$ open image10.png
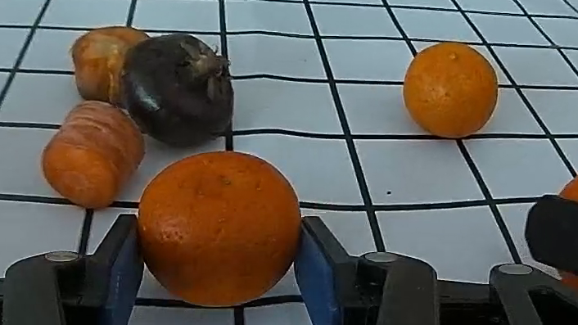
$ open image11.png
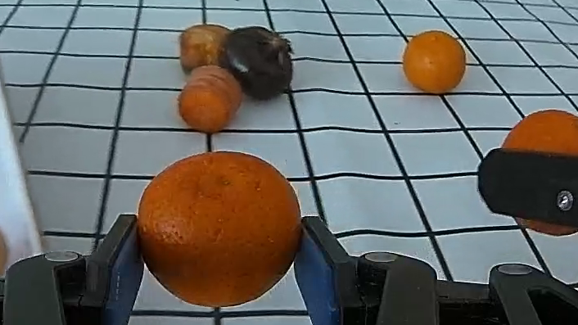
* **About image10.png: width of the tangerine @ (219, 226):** 37 mm
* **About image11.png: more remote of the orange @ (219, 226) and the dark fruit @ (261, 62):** the dark fruit
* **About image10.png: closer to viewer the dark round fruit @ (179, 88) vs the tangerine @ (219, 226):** the tangerine
